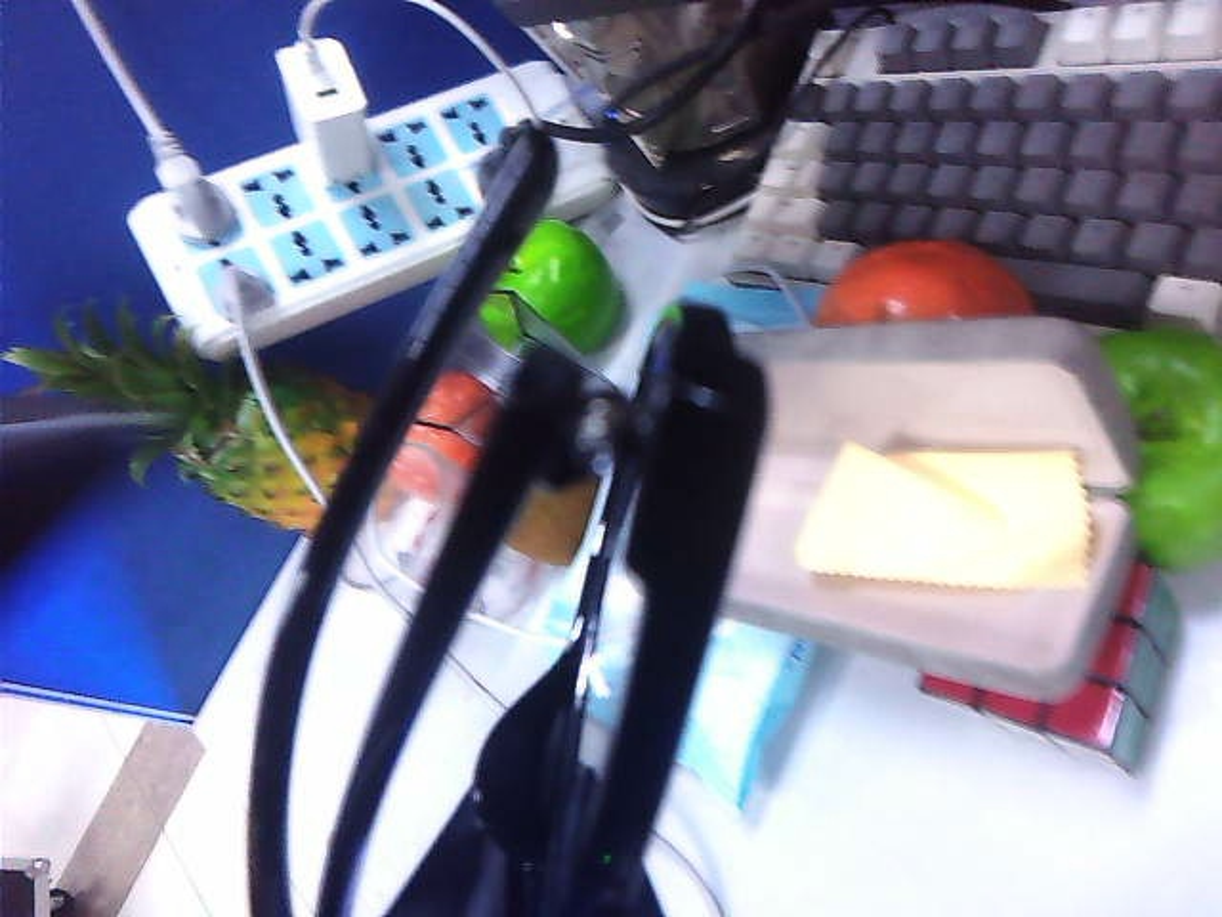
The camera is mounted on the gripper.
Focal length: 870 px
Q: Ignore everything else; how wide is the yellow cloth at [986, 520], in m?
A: 0.043
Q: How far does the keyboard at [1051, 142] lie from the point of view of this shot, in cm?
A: 34.2
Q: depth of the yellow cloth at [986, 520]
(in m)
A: 0.269
